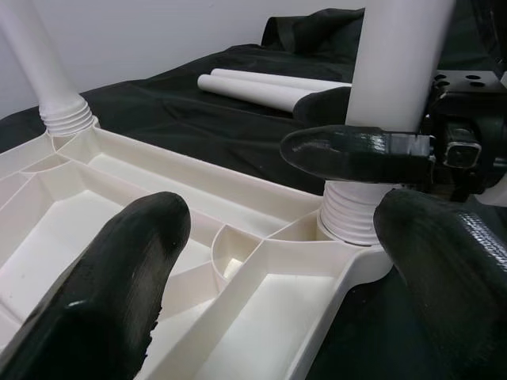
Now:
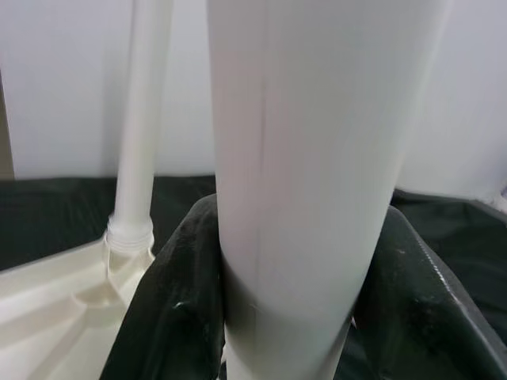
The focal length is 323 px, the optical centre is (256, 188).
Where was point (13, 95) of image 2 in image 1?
out of view
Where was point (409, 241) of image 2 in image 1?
on the gripper
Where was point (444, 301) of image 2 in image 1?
on the gripper
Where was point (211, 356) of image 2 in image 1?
on the gripper
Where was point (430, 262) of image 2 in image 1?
on the gripper
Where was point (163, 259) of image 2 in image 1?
on the gripper
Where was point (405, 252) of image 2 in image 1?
on the gripper
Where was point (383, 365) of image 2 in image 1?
on the gripper
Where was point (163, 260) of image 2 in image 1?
on the gripper
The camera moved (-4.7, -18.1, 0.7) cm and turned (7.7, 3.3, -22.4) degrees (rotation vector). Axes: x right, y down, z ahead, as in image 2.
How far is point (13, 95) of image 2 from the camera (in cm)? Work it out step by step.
Match in image 1: out of view, so can't triangulate
Depth ~ 45.5 cm
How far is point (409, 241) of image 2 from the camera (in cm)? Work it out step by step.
Match in image 1: it moves with the camera, so can't triangulate
Depth ~ 6.5 cm
